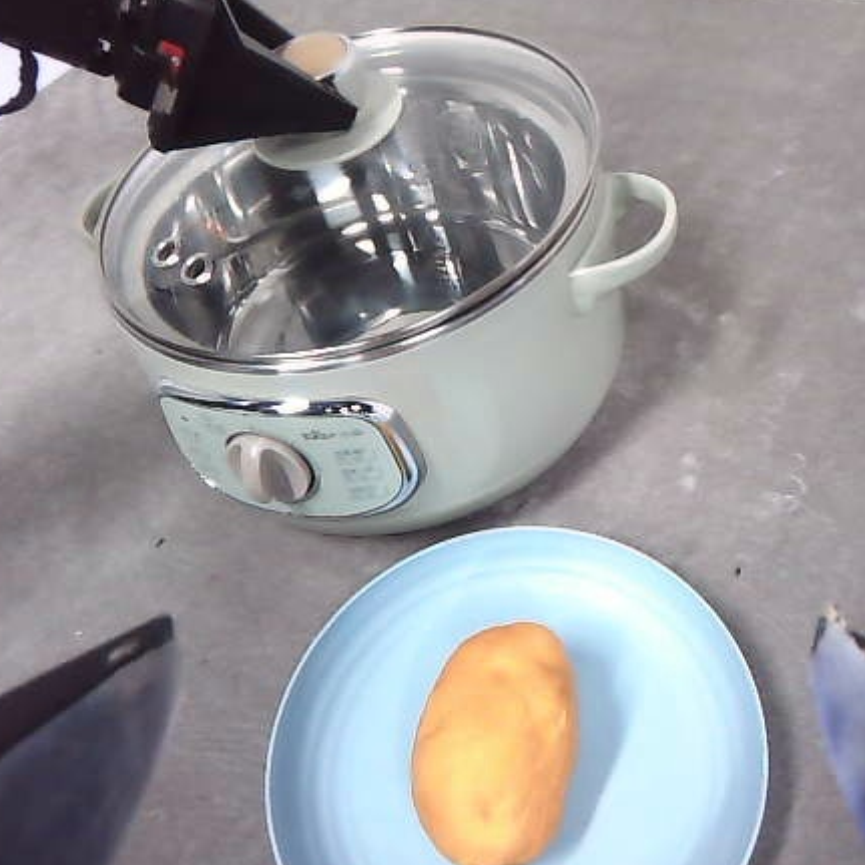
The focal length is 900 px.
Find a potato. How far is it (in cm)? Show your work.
Pixel: (494, 751)
Opposite edges: (414, 749), (574, 749)
Apparent size = 574 − 414 = 160 px
Real size ≈ 6.1 cm
Depth = focal length × real size / apparent size = 900 × 6.1 / 160 = 34.3 cm
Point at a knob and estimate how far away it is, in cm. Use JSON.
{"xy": [271, 470], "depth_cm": 38.8}
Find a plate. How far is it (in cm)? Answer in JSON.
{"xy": [655, 841], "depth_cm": 35.0}
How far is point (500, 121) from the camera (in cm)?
46.2
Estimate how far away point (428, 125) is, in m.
0.484
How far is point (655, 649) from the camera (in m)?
0.396
